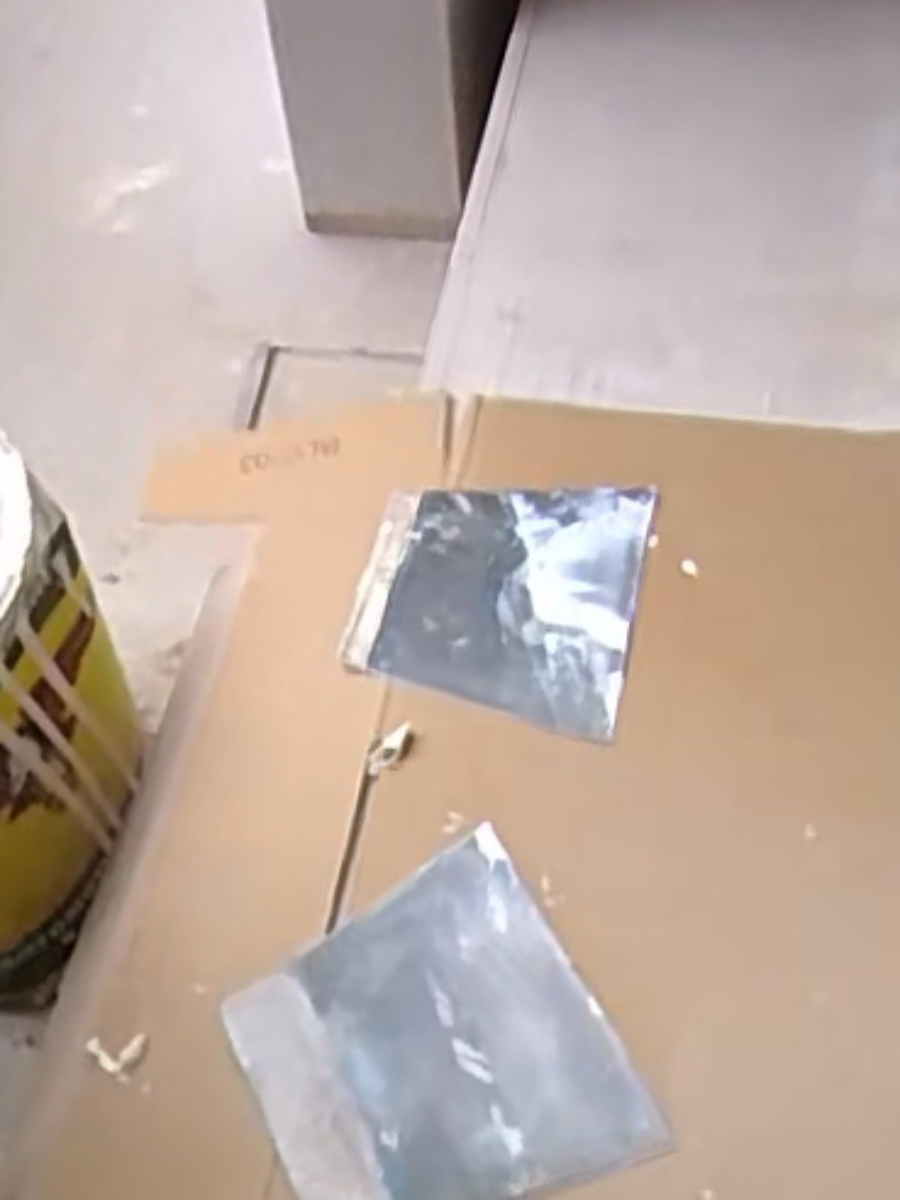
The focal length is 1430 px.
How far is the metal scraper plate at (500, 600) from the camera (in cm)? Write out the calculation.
Endpoints: (345, 628), (634, 626)
Actual size ≈ 10.7 cm
Size in the image = sqrt((634 - 345)^2 + (628 - 626)^2) = 289 px
Distance from the camera = focal length * actual size / size in the image = 1430 * 10.7 / 289 = 52.9 cm
